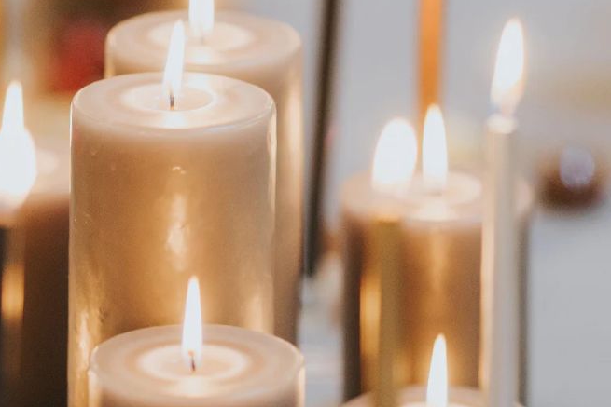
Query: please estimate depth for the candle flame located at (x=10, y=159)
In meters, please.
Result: 0.769 meters
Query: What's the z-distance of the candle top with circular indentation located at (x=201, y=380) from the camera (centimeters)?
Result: 77.2 centimeters
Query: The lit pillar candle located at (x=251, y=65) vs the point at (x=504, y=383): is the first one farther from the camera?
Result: yes
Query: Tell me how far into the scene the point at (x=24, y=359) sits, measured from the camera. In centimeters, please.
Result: 86.1 centimeters
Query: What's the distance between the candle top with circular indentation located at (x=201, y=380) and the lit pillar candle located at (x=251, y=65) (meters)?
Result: 0.141 meters
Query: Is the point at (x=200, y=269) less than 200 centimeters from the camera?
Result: yes
